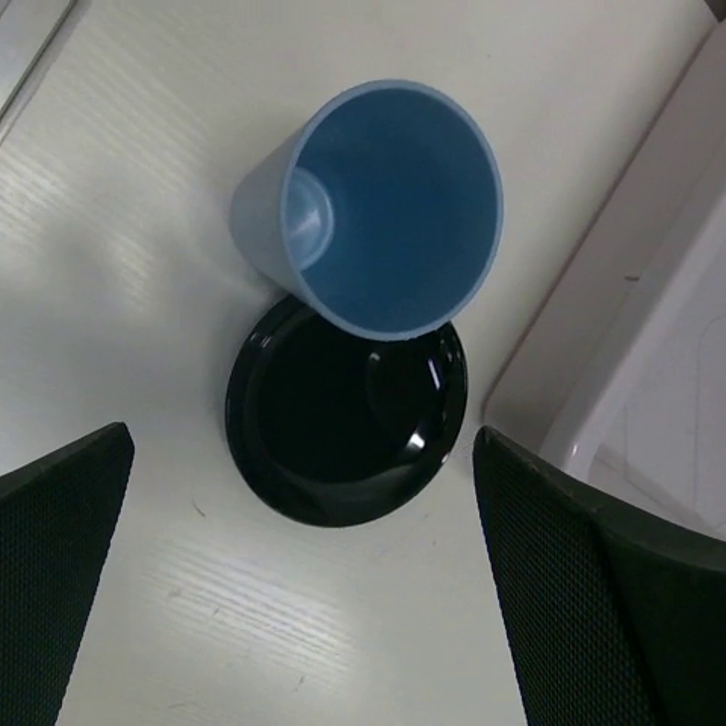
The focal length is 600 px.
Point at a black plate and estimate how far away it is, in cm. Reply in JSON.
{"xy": [344, 422], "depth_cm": 34.3}
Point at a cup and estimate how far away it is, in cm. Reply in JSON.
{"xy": [371, 215], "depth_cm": 28.8}
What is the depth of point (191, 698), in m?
0.357
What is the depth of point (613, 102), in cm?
37.7
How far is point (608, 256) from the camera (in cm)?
34.3
